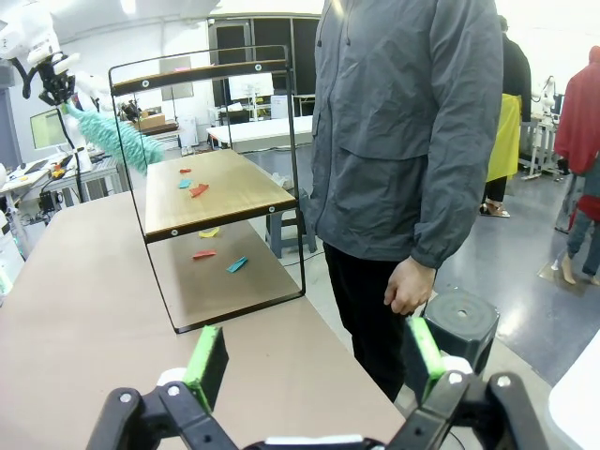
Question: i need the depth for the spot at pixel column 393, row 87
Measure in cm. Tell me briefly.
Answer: Around 50.4 centimeters.

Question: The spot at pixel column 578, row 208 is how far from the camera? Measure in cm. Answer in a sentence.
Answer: I'd say 153.1 centimeters.

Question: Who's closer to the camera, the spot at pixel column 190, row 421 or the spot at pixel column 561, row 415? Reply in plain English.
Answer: The spot at pixel column 190, row 421, by the look of it.

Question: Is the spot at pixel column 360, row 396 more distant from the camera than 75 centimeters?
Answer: no

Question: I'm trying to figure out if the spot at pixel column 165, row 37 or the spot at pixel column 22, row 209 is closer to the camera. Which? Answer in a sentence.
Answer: The spot at pixel column 22, row 209 is nearer.

